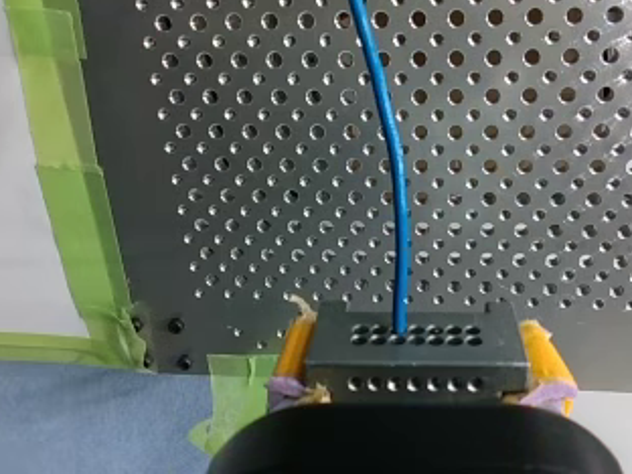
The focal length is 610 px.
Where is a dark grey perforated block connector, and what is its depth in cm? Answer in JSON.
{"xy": [414, 363], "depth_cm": 11.0}
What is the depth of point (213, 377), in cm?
44.0
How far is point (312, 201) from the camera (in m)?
0.373
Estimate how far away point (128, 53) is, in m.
0.345
